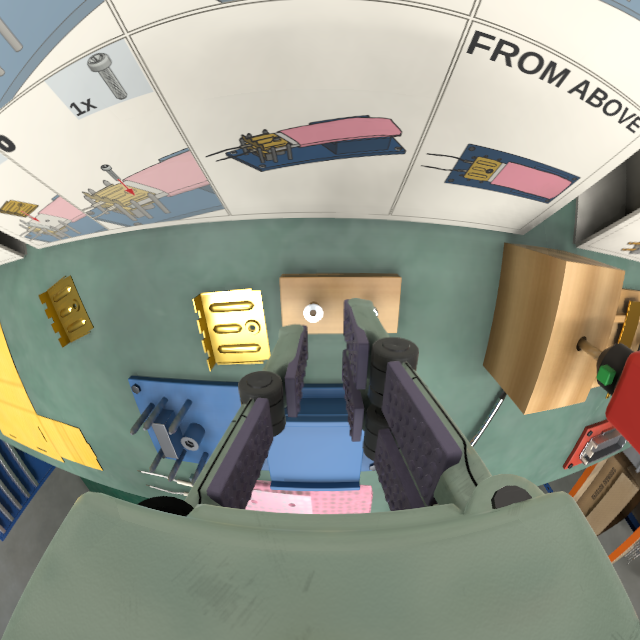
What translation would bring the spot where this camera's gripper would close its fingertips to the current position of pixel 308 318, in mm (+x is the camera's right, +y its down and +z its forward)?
(-10, -18, 55)

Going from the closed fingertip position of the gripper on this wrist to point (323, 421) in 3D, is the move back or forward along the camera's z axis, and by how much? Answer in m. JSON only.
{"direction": "forward", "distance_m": 0.071}

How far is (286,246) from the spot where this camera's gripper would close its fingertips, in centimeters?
9.5

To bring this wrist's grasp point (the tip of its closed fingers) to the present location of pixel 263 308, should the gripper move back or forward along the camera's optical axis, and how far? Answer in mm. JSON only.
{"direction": "forward", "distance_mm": 80}

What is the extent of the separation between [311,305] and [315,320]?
10 mm

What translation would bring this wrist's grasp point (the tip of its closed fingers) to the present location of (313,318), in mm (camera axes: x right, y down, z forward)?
(-7, -18, 55)

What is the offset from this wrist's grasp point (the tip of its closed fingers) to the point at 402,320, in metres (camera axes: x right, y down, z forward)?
(0.058, -0.017, 0.082)

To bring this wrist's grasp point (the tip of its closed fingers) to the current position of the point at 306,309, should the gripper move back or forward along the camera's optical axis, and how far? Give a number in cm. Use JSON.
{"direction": "forward", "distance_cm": 5.3}

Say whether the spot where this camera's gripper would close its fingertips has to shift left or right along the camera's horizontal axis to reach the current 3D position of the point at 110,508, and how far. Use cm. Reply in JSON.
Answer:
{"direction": "left", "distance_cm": 3.4}

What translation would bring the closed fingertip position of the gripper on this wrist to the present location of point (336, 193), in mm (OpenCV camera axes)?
(7, -86, 22)

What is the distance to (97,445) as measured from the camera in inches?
10.99

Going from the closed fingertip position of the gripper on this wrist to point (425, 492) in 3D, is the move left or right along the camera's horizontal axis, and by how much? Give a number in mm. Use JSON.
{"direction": "right", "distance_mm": 21}

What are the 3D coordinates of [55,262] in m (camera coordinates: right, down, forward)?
(-0.248, -0.054, 0.194)

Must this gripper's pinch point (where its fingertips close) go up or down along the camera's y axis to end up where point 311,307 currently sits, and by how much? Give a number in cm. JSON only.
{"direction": "up", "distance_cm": 2.5}

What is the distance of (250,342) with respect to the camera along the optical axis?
218 mm

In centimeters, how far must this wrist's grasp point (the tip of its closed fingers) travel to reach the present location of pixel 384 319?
8.2

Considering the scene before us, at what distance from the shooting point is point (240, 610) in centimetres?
2.0

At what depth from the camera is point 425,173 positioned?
0.417 feet
